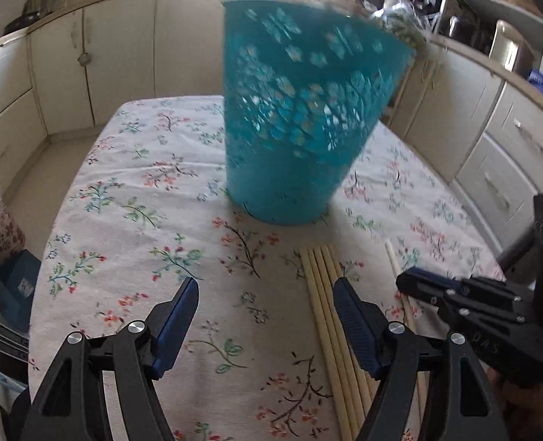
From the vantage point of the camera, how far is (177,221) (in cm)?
17.3

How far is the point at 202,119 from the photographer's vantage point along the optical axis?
0.29 metres

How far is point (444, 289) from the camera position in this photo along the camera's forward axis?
0.13m

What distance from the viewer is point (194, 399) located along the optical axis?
0.303 feet

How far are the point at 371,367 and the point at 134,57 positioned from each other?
3.876 feet

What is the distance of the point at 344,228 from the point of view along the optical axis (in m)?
0.20

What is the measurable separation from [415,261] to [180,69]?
1090 millimetres

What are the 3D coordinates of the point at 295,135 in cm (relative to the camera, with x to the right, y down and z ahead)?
(1.4, -4.8, 12.4)

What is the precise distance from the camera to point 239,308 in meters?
0.14

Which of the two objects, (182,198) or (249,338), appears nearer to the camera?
(249,338)

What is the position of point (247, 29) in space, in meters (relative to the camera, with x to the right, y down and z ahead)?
(-0.011, -0.097, 0.088)

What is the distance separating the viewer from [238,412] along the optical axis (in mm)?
92

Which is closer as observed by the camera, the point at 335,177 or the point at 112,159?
the point at 335,177

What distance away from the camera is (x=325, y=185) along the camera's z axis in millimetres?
163

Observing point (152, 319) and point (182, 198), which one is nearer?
point (152, 319)

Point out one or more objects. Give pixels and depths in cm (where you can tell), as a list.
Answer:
- teal basket (296, 127): 12.0 cm
- cabinets (511, 138)

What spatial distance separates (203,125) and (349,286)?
0.27 m

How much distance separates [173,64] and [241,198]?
98.5 centimetres
